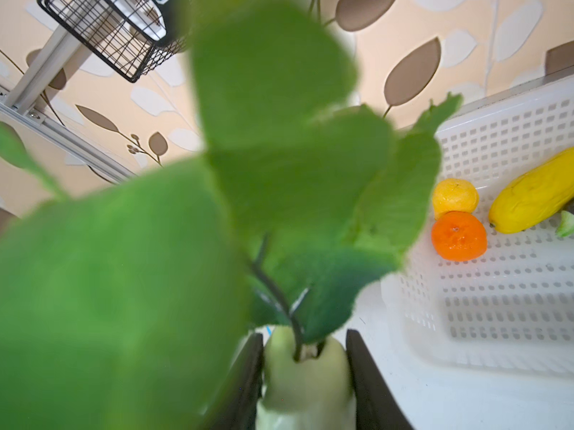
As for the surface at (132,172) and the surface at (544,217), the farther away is the surface at (132,172).
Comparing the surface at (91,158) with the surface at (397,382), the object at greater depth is the surface at (91,158).
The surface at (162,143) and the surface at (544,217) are 724 mm apart.
